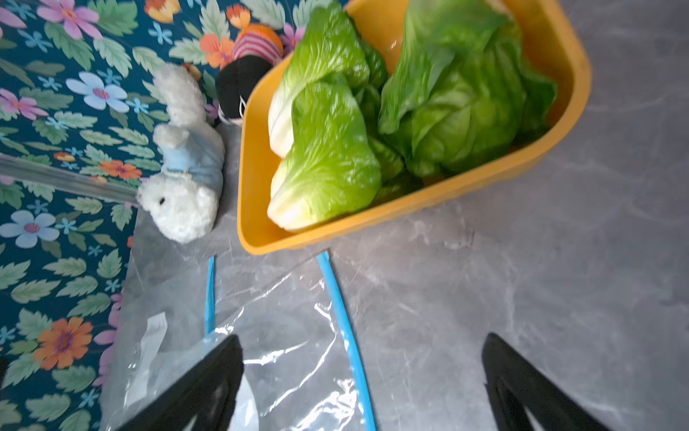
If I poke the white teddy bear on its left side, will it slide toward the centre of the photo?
yes
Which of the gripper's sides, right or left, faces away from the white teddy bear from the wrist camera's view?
right
